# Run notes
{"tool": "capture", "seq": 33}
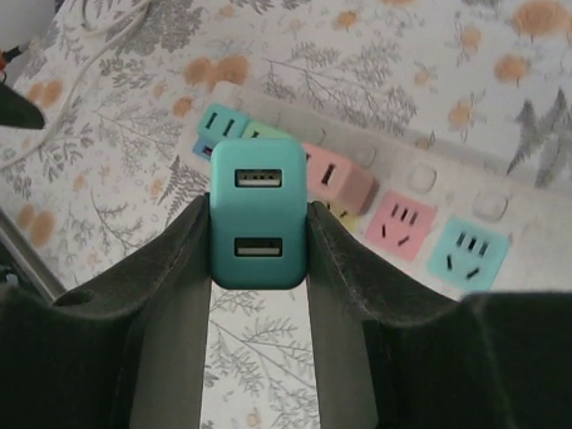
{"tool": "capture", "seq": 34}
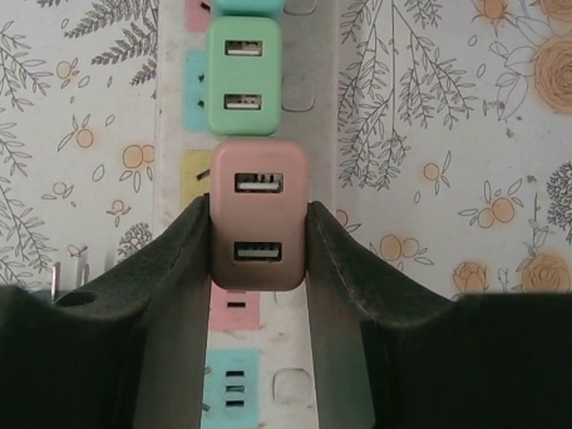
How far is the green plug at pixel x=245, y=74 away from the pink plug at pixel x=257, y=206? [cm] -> 5cm
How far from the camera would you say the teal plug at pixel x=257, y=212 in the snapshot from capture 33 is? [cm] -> 13cm
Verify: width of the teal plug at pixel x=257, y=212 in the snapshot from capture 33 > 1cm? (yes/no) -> yes
